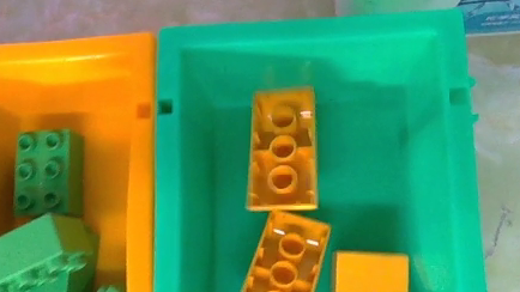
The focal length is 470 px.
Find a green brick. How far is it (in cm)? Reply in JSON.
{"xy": [49, 153], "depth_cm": 25.9}
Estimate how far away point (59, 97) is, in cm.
24.5
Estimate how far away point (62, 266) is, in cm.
21.1
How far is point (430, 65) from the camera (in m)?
0.185
